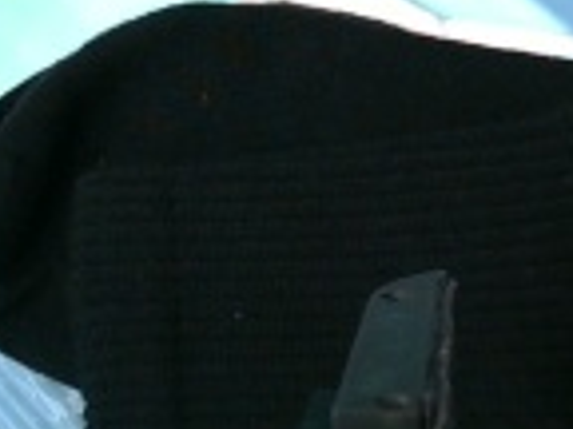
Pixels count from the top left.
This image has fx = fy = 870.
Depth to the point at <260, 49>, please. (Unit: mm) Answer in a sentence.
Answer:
The distance from the camera to the point at <260, 49> is 175 mm.
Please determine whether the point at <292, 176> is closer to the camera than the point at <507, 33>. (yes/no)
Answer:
yes
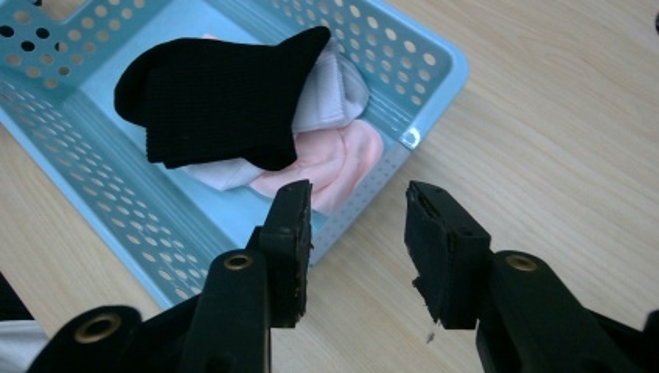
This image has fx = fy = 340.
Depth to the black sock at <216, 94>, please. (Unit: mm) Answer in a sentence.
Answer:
The distance from the camera to the black sock at <216, 94> is 248 mm.
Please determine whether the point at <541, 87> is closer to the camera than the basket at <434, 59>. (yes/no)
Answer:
no
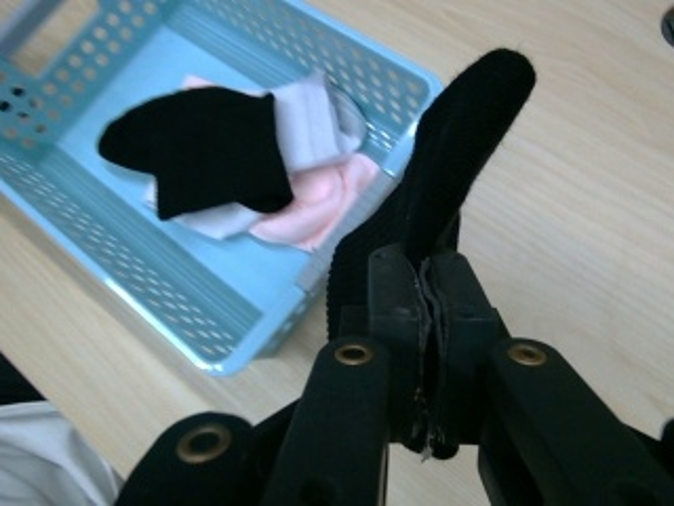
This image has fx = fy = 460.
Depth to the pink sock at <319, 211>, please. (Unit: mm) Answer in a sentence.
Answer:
The distance from the camera to the pink sock at <319, 211> is 324 mm.
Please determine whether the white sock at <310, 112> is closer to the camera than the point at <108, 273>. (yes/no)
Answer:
no
